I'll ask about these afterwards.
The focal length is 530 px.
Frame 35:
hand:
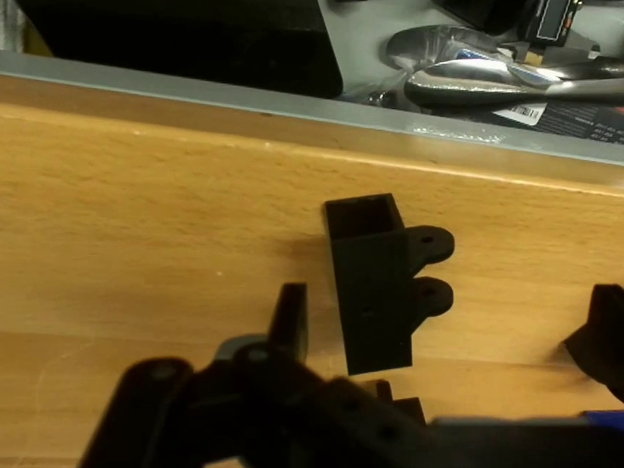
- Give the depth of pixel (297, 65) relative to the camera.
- 31.9 cm
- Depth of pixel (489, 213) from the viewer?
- 24.3 cm
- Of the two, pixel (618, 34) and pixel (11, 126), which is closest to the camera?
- pixel (11, 126)
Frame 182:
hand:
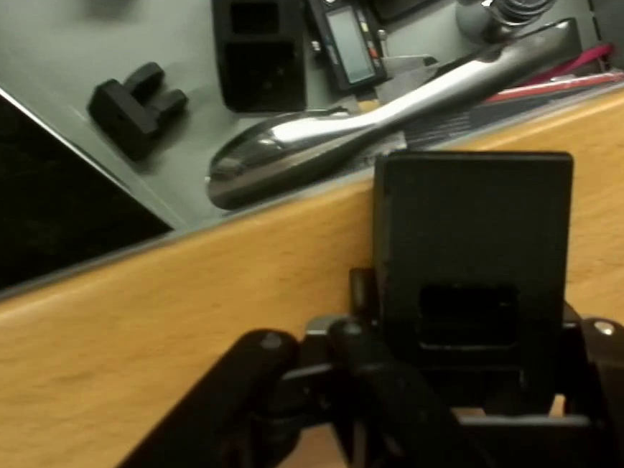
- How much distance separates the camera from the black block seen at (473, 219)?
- 13.0 cm
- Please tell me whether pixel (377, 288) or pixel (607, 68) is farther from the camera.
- pixel (607, 68)
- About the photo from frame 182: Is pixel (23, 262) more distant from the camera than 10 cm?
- yes
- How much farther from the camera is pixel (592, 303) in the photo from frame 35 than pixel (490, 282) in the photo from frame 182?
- 2.3 cm
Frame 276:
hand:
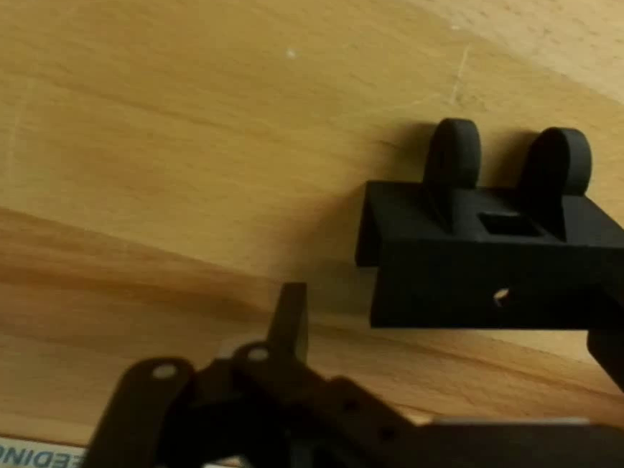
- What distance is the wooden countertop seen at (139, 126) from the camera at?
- 14.9 cm
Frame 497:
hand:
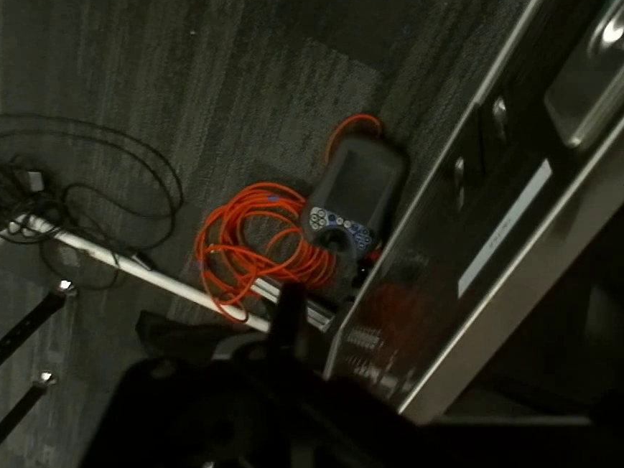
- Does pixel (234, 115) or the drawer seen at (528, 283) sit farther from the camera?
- pixel (234, 115)
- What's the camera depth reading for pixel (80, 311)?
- 165.5 cm
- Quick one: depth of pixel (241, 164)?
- 121.2 cm
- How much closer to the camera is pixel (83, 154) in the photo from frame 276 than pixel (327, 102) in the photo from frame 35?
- 12.8 cm
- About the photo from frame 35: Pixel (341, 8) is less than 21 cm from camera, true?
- no
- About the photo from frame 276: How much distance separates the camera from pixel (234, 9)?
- 13.5 cm
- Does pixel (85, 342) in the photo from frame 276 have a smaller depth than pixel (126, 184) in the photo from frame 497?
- yes
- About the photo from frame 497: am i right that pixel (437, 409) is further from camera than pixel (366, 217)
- no
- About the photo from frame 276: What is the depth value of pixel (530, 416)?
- 23.1 cm
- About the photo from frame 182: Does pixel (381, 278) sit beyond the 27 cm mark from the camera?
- no
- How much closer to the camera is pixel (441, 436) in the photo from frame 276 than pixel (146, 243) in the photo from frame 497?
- 133.5 cm
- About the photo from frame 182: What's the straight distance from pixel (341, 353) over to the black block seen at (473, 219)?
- 4.8 cm
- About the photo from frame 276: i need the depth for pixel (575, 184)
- 14.2 cm
